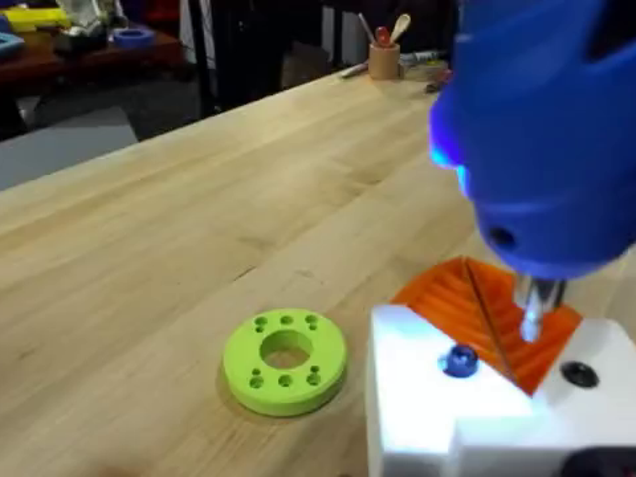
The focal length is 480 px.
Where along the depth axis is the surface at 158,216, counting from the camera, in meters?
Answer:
The distance from the camera to the surface at 158,216 is 0.498 meters.
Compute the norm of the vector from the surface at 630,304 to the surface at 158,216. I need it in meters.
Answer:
The direct distance between the surface at 630,304 and the surface at 158,216 works out to 0.448 meters.
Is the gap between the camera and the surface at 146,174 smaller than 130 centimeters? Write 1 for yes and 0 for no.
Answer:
1
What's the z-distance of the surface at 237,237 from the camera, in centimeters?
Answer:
The estimated depth of the surface at 237,237 from the camera is 47.0 centimeters.
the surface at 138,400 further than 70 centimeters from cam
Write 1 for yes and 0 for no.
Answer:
0
